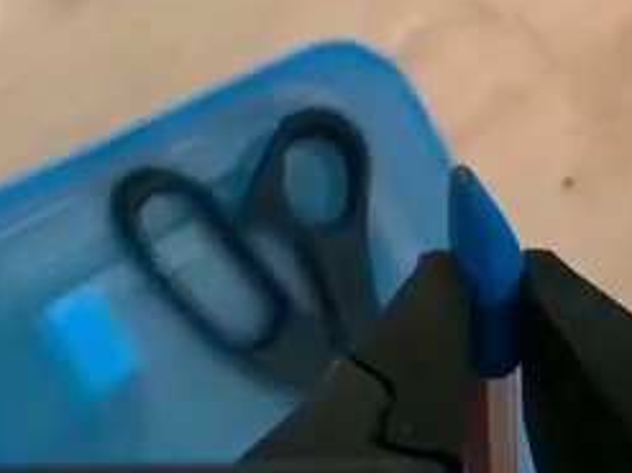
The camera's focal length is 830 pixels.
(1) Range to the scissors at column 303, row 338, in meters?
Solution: It's 0.28 m away.
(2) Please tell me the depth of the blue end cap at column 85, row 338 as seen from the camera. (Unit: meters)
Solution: Looks like 0.24 m.
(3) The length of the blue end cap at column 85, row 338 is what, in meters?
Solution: I'd say 0.03 m.
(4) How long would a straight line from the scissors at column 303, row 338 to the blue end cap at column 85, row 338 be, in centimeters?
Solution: That's roughly 7 cm.
